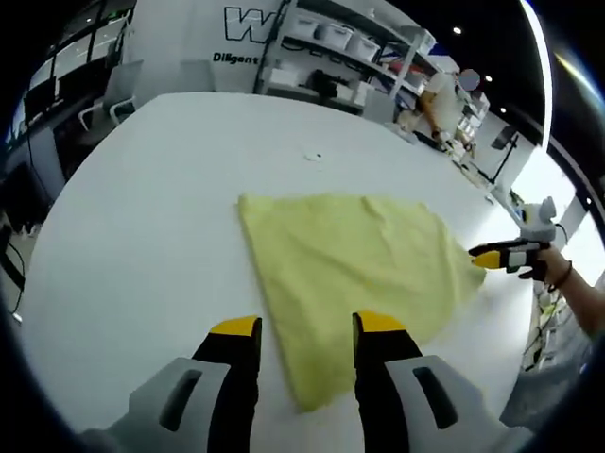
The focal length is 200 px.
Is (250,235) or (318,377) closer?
(318,377)

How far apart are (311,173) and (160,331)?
0.969 feet

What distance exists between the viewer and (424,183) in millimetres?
496

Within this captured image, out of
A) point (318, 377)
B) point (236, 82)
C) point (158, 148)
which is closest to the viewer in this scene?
point (318, 377)

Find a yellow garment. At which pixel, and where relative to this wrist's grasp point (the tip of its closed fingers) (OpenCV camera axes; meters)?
(350, 274), offset (0.045, -0.004, 0.065)

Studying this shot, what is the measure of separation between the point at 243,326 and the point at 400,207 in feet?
1.043

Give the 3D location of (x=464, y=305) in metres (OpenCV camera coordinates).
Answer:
(0.227, 0.114, 0.206)

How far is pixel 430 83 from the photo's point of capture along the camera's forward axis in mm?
1051

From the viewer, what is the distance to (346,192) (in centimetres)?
30.6

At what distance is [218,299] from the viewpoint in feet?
0.461

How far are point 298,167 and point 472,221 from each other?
0.532m

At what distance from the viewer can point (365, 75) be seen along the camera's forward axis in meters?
2.220

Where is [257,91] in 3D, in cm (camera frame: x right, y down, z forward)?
(-58.8, -160.5, 193.6)

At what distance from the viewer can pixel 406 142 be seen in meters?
0.901

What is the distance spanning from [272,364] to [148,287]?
11.7cm

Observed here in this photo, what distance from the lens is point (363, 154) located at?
474 millimetres

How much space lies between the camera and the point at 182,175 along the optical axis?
0.228 meters
